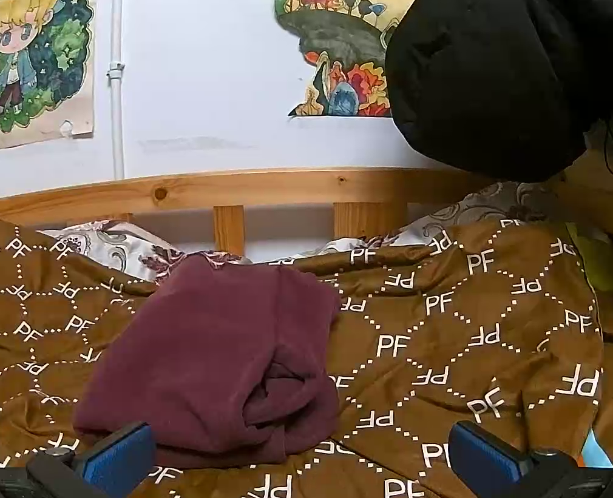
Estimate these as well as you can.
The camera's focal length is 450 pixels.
Compute the depth of pixel (328, 23) in camera coordinates. [centimetres]
70.8 cm
Compute the depth of pixel (547, 92) in camera coordinates. [centimetres]
39.7 cm
Compute the depth of pixel (590, 330) in camera coordinates. [centimetres]
35.3 cm
Compute the depth of pixel (53, 402) in camera coordinates. [centimetres]
37.1 cm
Compute the depth of pixel (3, 371) in camera coordinates. [centimetres]
40.2 cm
